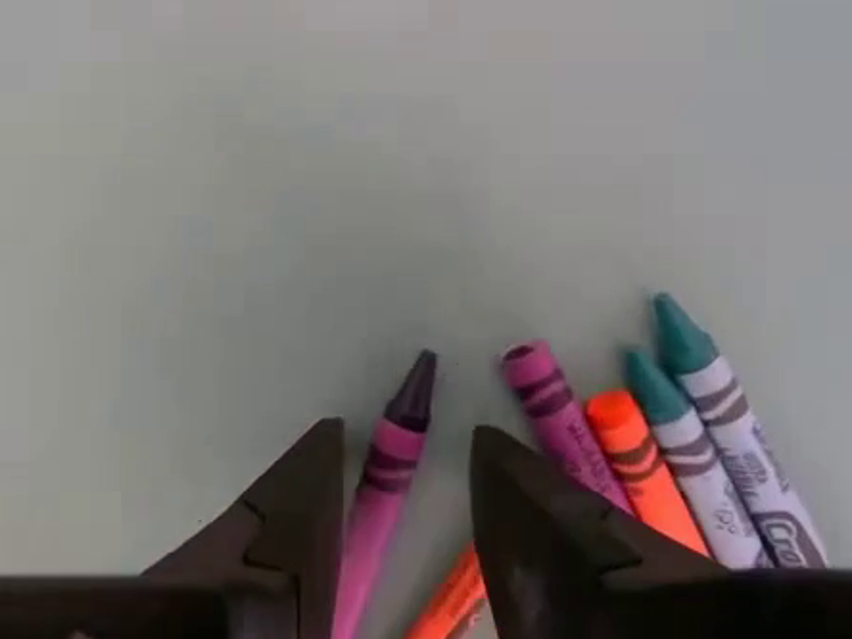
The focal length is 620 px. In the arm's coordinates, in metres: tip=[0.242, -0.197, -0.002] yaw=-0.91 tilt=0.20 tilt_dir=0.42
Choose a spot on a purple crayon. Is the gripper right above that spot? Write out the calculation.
Purple crayon: at (384, 501)
Where the gripper would land: (406, 452)
Gap right in the picture ≈ -0.004 m
Gap up in the picture ≈ -0.008 m
Picture right, in the arm's axes = (cos(yaw), sin(yaw)) = (cos(-0.91), sin(-0.91)) = (0.614, -0.790)
Picture up, in the arm's axes = (-sin(yaw), cos(yaw)) = (0.790, 0.614)
Move = gap right × picture right + gap up × picture up = -0.004 × (0.614, -0.790) + (-0.008) × (0.790, 0.614) = (-0.009, -0.002) m
Target = tip + move = (0.242, -0.197) + (-0.009, -0.002) = (0.233, -0.199) m
Distance to move = √((-0.009)² + (-0.002)²) = 0.009 m
Lined up (within 0.02 m)? 0.009 < 0.02, so yes
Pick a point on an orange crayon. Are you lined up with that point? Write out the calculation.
Orange crayon: at (436, 618)
Where the gripper would land: (406, 452)
Gap right in the picture ≈ 0.006 m
Gap up in the picture ≈ -0.031 m
Picture right, in the arm's axes = (cos(yaw), sin(yaw)) = (cos(-0.91), sin(-0.91)) = (0.614, -0.790)
Picture up, in the arm's axes = (-sin(yaw), cos(yaw)) = (0.790, 0.614)
Move = gap right × picture right + gap up × picture up = 0.006 × (0.614, -0.790) + (-0.031) × (0.790, 0.614) = (-0.021, -0.024) m
Target = tip + move = (0.242, -0.197) + (-0.021, -0.024) = (0.221, -0.221) m
Distance to move = √((-0.021)² + (-0.024)²) = 0.032 m
Lined up (within 0.02 m)? 0.032 ≥ 0.02, so no
